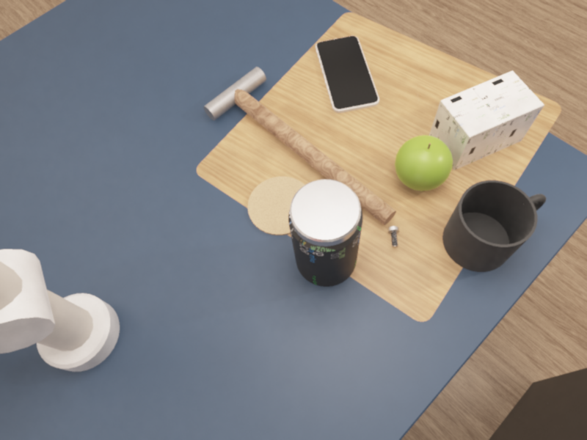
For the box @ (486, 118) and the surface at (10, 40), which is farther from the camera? the surface at (10, 40)
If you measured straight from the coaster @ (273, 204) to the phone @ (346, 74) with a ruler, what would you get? 260mm
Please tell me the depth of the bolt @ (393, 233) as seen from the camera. 591mm
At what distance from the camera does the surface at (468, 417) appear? 1286mm
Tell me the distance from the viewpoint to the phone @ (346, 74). 721mm
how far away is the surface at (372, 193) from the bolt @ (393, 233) 61mm
